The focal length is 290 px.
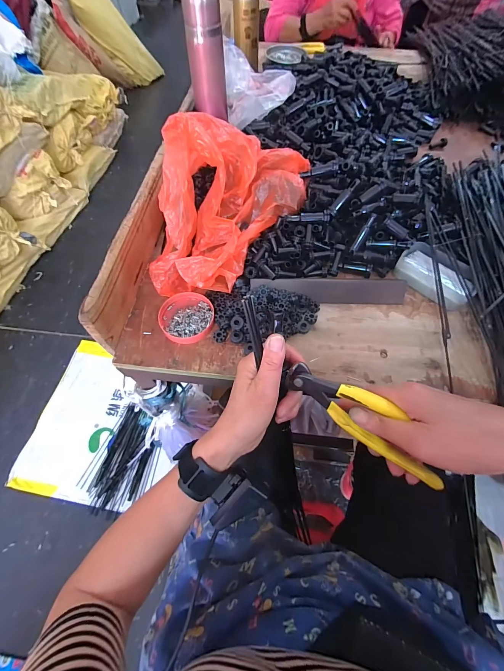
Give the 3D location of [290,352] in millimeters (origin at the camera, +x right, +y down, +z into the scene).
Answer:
(41, 17, 299)

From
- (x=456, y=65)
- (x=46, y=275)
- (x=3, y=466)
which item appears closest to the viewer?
(x=456, y=65)

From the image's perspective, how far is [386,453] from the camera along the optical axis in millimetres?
267

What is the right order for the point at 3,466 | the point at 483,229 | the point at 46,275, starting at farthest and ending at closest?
1. the point at 46,275
2. the point at 3,466
3. the point at 483,229

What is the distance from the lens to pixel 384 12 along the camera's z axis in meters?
1.117

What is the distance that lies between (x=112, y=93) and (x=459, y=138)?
2.138 metres

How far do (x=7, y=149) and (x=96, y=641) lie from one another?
68.93 inches

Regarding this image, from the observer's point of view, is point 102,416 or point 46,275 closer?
point 102,416

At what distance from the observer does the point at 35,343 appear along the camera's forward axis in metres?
1.299

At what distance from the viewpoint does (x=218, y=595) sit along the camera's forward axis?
1.190ft

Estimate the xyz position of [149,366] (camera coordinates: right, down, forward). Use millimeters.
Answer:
(-145, 44, 405)

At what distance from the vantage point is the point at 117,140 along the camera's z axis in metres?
2.044

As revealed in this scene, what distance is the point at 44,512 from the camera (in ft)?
3.191

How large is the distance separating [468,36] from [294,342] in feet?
3.709

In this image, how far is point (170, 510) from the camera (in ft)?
0.945

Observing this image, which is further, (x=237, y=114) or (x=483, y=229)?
(x=237, y=114)

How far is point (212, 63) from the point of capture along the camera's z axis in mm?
535

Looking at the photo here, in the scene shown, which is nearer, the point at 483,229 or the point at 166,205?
the point at 166,205

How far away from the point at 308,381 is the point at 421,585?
0.344 metres

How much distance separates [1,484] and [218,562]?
1073mm

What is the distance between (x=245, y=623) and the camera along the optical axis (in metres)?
0.337

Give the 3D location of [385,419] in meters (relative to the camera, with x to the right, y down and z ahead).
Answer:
(0.112, 0.071, 0.240)

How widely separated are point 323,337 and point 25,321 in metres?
1.547
